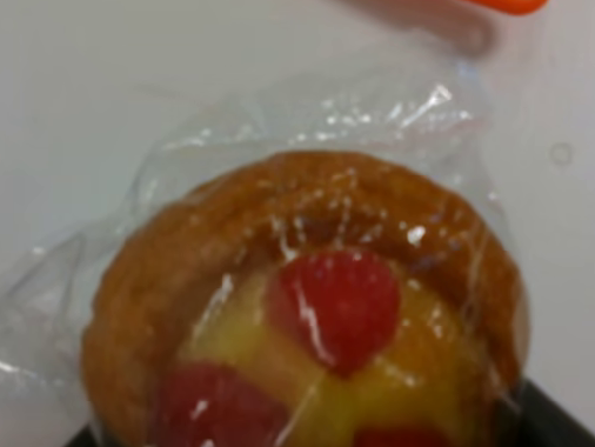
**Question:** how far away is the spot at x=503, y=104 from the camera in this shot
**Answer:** Roughly 0.166 metres from the viewpoint.

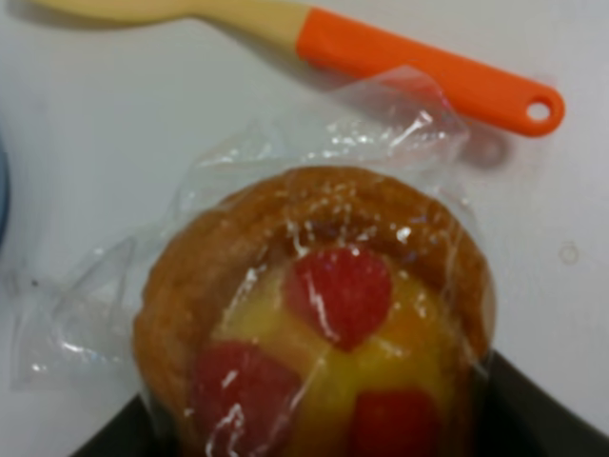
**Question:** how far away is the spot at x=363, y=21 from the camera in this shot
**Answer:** Roughly 0.162 metres from the viewpoint.

